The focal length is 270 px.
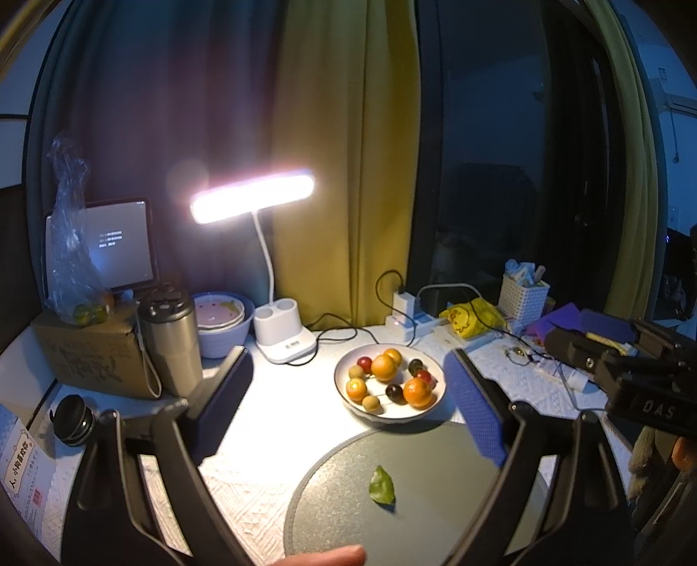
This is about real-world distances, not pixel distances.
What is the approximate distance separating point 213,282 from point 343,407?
363 mm

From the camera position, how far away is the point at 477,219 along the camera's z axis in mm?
657

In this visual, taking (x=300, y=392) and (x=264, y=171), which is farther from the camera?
(x=264, y=171)

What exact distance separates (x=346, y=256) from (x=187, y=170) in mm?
347

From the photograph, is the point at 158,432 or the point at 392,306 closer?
the point at 158,432

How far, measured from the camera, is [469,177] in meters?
0.596

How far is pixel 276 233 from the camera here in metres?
0.466

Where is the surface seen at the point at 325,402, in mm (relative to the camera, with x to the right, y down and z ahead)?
(-32, 182, 376)

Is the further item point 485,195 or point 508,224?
point 508,224

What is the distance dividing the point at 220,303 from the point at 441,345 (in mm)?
460

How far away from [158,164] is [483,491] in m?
0.712

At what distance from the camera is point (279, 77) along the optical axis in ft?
1.110

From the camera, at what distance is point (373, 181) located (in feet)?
1.478

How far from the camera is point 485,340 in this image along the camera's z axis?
0.510 m

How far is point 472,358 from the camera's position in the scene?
0.473 meters

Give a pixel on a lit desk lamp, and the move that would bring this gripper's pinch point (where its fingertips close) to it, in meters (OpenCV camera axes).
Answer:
(285, 340), offset (-0.117, 0.077, 0.364)

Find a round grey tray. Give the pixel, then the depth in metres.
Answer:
[436,488], 0.230 metres

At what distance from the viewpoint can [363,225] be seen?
48.8 cm

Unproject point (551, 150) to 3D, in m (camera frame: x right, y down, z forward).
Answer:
(0.789, -0.506, 0.704)

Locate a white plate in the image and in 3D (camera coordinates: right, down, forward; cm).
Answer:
(429, 406), at (12.2, 18.4, 34.9)
